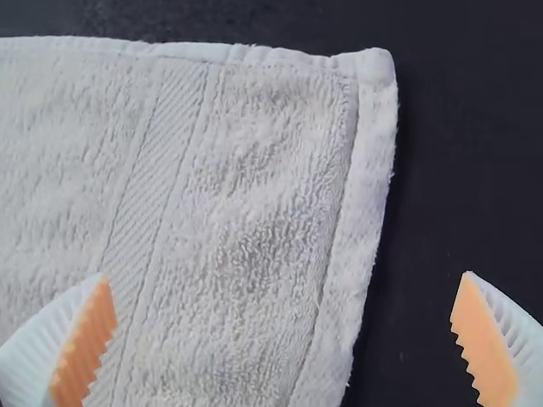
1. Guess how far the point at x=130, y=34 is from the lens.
194 mm
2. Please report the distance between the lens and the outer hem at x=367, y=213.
150 mm
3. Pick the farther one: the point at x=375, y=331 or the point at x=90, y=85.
the point at x=90, y=85
